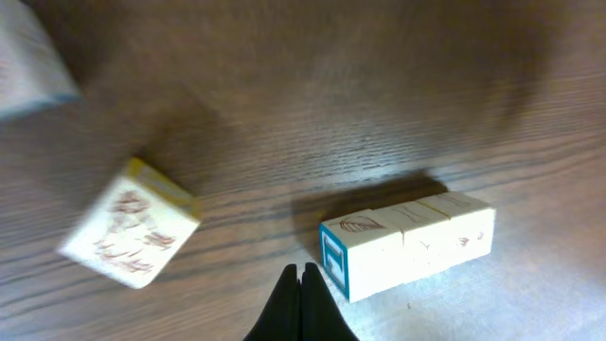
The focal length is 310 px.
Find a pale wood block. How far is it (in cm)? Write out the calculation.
Location: (139, 222)
Edges: (97, 201), (169, 259)
Apparent size = sqrt((169 - 97)**2 + (259 - 201)**2) = 92 px
Real size ~ 3.0 cm
Depth = focal length * real size / apparent size = 310 * 3.0 / 92 = 10.1 cm
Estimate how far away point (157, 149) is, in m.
0.126
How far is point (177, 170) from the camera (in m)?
0.130
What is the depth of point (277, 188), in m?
0.150
